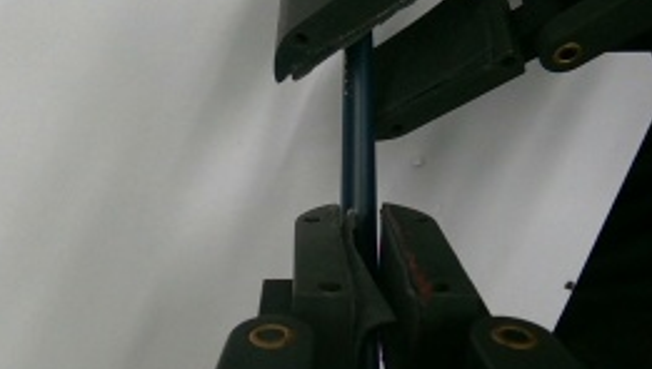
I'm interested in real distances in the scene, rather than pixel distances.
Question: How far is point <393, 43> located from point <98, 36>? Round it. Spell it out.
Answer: eight centimetres

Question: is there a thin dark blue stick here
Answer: yes

